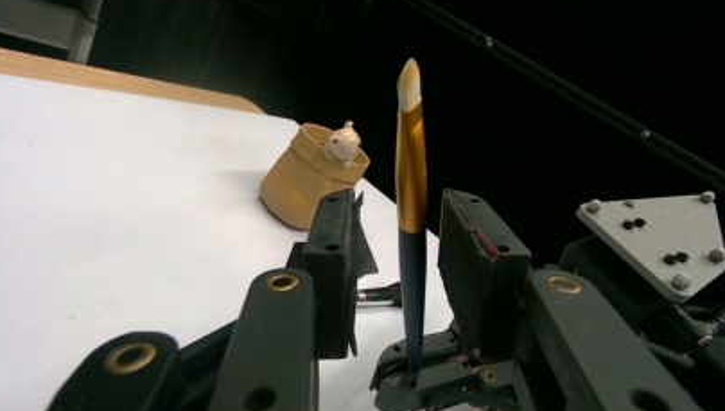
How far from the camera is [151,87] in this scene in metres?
0.492

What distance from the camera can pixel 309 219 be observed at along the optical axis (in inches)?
13.64

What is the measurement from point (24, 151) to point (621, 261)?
0.349 m

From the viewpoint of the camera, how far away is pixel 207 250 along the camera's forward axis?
0.268 meters

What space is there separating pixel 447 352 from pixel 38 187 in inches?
9.91

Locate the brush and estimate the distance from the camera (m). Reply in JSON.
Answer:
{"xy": [411, 169], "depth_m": 0.096}

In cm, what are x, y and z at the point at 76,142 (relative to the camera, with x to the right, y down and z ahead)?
(-21.3, -4.7, 28.7)

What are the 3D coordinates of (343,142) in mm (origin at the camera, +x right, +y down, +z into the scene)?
(-15, -50, 313)

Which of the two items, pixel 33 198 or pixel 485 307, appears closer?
pixel 485 307

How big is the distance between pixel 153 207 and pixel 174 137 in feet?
0.406

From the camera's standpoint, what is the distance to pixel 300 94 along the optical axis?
3.903ft

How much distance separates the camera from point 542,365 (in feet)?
0.224

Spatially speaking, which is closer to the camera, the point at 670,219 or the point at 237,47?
the point at 670,219

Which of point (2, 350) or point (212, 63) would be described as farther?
point (212, 63)

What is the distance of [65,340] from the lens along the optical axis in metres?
0.170

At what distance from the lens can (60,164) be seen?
25.9cm

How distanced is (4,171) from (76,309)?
0.366 ft

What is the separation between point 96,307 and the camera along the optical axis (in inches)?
7.49
